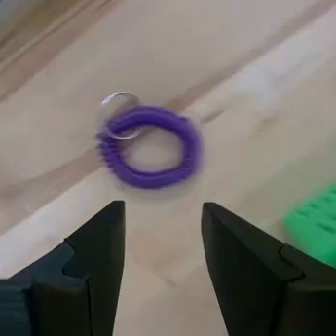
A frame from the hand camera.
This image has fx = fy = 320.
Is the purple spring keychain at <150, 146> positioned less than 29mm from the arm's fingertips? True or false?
False.

